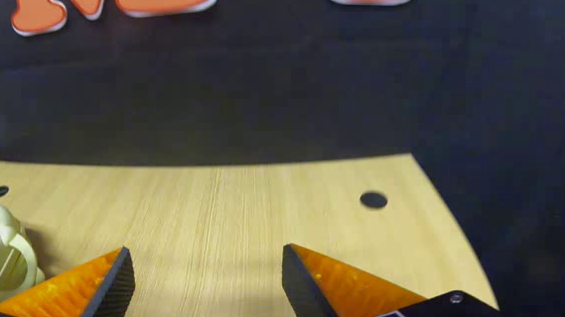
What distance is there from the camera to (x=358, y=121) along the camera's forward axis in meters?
0.617

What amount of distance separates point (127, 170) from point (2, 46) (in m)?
0.404

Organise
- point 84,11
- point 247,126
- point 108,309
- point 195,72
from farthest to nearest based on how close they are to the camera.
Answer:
point 247,126
point 195,72
point 84,11
point 108,309

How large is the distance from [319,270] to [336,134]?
0.520m

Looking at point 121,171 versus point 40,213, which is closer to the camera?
point 40,213

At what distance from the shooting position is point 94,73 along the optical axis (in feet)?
1.493

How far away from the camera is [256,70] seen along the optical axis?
1.651 feet

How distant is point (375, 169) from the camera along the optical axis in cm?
66.4

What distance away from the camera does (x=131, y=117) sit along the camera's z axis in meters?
0.538

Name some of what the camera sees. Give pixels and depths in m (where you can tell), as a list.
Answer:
- looped handle (19,264)
- wooden table (215,216): 0.549 m

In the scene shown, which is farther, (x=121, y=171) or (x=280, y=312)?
(x=121, y=171)

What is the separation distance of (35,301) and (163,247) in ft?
1.396

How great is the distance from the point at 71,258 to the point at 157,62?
40.8 centimetres

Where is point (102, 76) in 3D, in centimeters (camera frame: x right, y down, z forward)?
(-30.2, -15.6, 46.3)

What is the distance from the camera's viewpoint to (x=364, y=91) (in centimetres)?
56.6

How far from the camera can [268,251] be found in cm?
49.0

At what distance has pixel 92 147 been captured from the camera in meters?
0.581

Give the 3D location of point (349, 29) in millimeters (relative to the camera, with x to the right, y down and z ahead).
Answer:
(118, -228, 471)
